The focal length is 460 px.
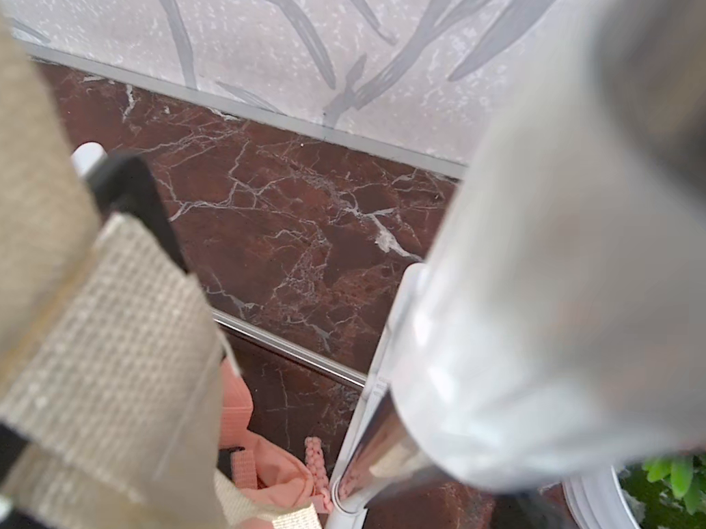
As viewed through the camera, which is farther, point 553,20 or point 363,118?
point 363,118

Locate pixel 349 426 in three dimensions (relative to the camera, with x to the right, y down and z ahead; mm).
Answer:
(-6, 130, 413)

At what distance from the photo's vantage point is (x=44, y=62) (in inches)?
23.72

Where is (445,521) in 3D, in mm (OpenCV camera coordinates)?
(71, 189, 390)

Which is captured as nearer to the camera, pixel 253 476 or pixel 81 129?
pixel 253 476

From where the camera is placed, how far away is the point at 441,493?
399 mm

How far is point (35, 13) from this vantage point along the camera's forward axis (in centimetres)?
58.7

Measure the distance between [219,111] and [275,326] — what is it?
28.6 cm

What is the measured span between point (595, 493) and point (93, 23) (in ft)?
2.346

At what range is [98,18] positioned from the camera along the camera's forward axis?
0.560 metres

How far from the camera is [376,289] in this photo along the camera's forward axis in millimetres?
474

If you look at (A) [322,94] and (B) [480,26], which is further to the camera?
(A) [322,94]

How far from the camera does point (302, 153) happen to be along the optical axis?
545 mm

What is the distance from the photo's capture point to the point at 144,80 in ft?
1.944

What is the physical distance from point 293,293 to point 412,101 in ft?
0.801

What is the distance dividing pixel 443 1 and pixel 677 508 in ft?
1.307

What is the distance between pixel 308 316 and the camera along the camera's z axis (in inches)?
17.99

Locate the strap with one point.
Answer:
[116,388]
